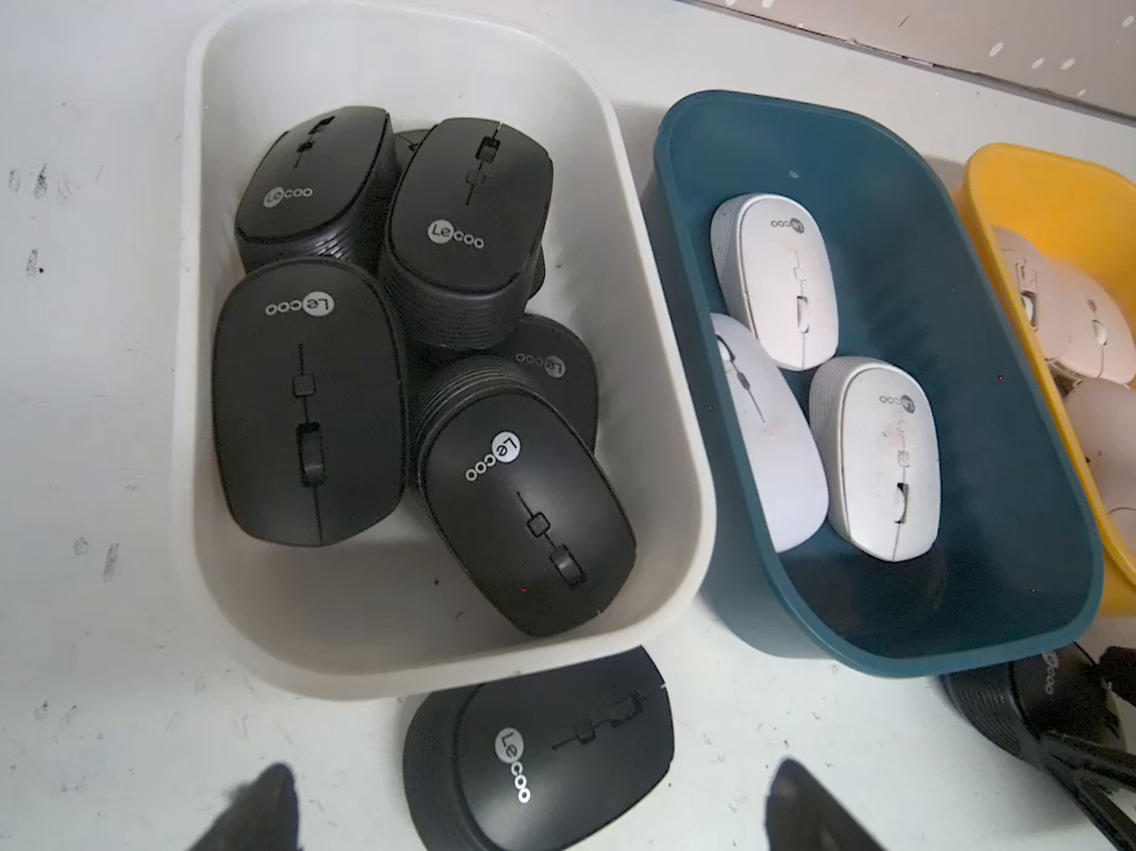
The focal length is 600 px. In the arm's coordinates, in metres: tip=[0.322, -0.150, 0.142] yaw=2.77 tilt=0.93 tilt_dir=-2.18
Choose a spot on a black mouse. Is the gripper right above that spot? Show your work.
Black mouse: at (536, 756)
Spot straight below the gripper: (431, 764)
Error right in the image ~ 0.033 m
Error up in the image ~ 0.002 m
Image right, in the arm's axes = (cos(yaw), sin(yaw)) = (cos(2.77), sin(2.77)) = (-0.932, 0.363)
Image up, in the arm's axes = (-sin(yaw), cos(yaw)) = (-0.363, -0.932)
Move = error right * image right + error up * image up = 0.033 * (-0.932, 0.363) + 0.002 * (-0.363, -0.932) = (-0.031, 0.010) m
Goal = tip + move = (0.322, -0.150) + (-0.031, 0.010) = (0.291, -0.140) m
Distance to move = sqrt((-0.031)**2 + 0.010**2) = 0.033 m
Lined up (within 0.02 m)? 0.033 >= 0.02, so no
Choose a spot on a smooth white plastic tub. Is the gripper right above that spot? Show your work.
Smooth white plastic tub: at (394, 592)
Spot straight below the gripper: (431, 764)
Error right in the image ~ -0.013 m
Error up in the image ~ 0.054 m
Image right, in the arm's axes = (cos(yaw), sin(yaw)) = (cos(2.77), sin(2.77)) = (-0.932, 0.363)
Image up, in the arm's axes = (-sin(yaw), cos(yaw)) = (-0.363, -0.932)
Move = error right * image right + error up * image up = -0.013 * (-0.932, 0.363) + 0.054 * (-0.363, -0.932) = (-0.007, -0.055) m
Goal = tip + move = (0.322, -0.150) + (-0.007, -0.055) = (0.315, -0.205) m
Distance to move = sqrt((-0.007)**2 + (-0.055)**2) = 0.055 m
Lined up (within 0.02 m)? 0.055 >= 0.02, so no
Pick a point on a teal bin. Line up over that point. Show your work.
Teal bin: at (998, 597)
Spot straight below the gripper: (431, 764)
Error right in the image ~ 0.240 m
Error up in the image ~ 0.057 m
Image right, in the arm's axes = (cos(yaw), sin(yaw)) = (cos(2.77), sin(2.77)) = (-0.932, 0.363)
Image up, in the arm's axes = (-sin(yaw), cos(yaw)) = (-0.363, -0.932)
Move = error right * image right + error up * image up = 0.240 * (-0.932, 0.363) + 0.057 * (-0.363, -0.932) = (-0.244, 0.034) m
Goal = tip + move = (0.322, -0.150) + (-0.244, 0.034) = (0.078, -0.116) m
Distance to move = sqrt((-0.244)**2 + 0.034**2) = 0.246 m
Lined up already (within 0.02 m)? 0.246 >= 0.02, so no
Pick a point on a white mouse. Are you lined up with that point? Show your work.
White mouse: at (767, 242)
Spot straight below the gripper: (431, 764)
Error right in the image ~ 0.155 m
Error up in the image ~ 0.220 m
Image right, in the arm's axes = (cos(yaw), sin(yaw)) = (cos(2.77), sin(2.77)) = (-0.932, 0.363)
Image up, in the arm's axes = (-sin(yaw), cos(yaw)) = (-0.363, -0.932)
Move = error right * image right + error up * image up = 0.155 * (-0.932, 0.363) + 0.220 * (-0.363, -0.932) = (-0.224, -0.149) m
Goal = tip + move = (0.322, -0.150) + (-0.224, -0.149) = (0.098, -0.299) m
Distance to move = sqrt((-0.224)**2 + (-0.149)**2) = 0.269 m
Lined up (within 0.02 m)? 0.269 >= 0.02, so no
